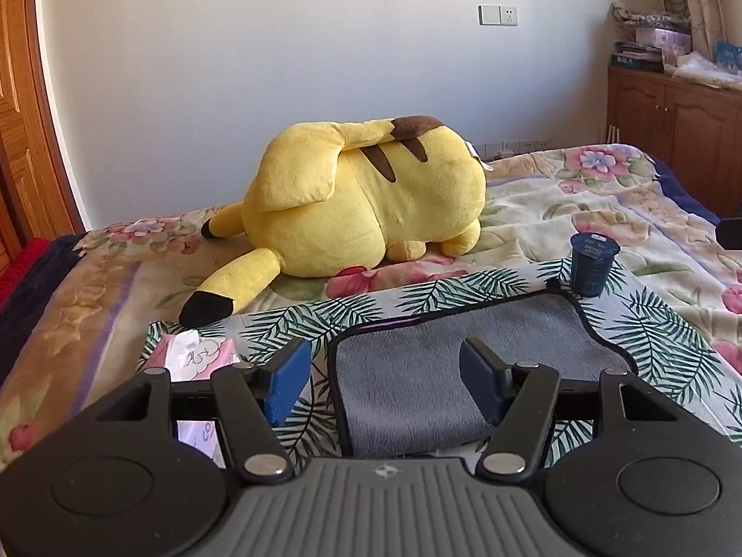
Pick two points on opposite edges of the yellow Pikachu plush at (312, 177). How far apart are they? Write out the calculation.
Real size ≈ 22.6 cm
Endpoints: (298, 123), (338, 273)
Size in pixels = √((338 - 298)² + (273 - 123)²) = 155 px
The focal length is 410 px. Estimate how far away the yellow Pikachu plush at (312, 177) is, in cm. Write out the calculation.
Depth = focal length × real size / size in pixels = 410 × 22.6 / 155 = 59.8 cm
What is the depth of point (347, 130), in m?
0.570
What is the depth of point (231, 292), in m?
0.497
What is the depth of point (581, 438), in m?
0.298
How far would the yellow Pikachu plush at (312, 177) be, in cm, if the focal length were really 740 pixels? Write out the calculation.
Depth = focal length × real size / size in pixels = 740 × 22.6 / 155 = 107.9 cm
